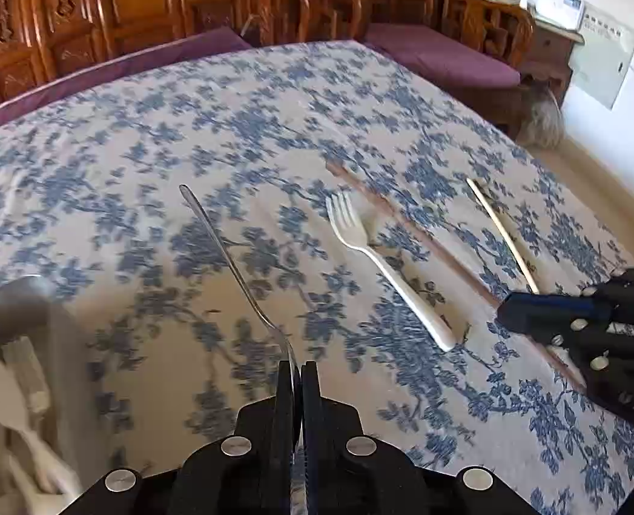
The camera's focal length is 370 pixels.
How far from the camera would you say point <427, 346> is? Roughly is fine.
24 cm

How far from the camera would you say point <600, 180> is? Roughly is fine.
136 cm

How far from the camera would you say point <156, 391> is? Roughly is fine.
20 cm

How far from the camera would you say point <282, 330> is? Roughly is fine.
24 cm

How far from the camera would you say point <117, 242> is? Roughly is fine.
28 cm

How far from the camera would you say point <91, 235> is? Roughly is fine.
29 cm

